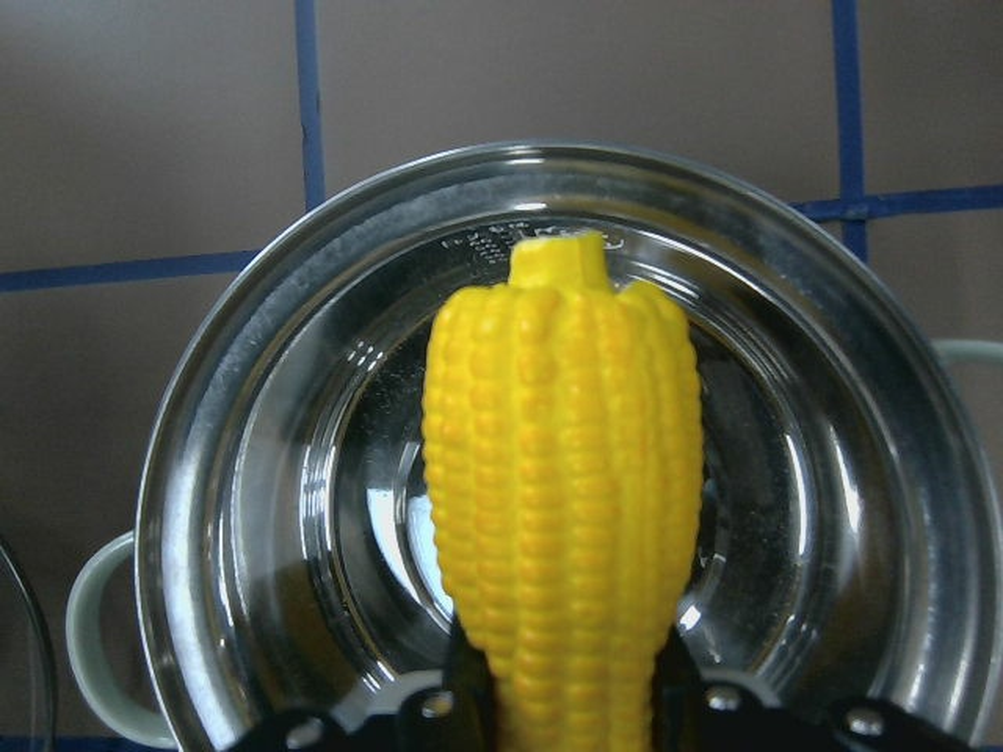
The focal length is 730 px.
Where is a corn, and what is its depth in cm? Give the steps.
Position in the image: (561, 398)
Opposite edges: (430, 491), (699, 491)
Size in pixels = 699 - 430 = 269 px
True size ≈ 4.9 cm
Depth = focal length × true size / size in pixels = 730 × 4.9 / 269 = 13.3 cm
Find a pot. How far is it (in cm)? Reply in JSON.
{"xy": [284, 547], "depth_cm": 25.2}
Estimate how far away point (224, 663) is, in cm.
21.7
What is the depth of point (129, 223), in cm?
35.4
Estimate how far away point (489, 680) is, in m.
0.13
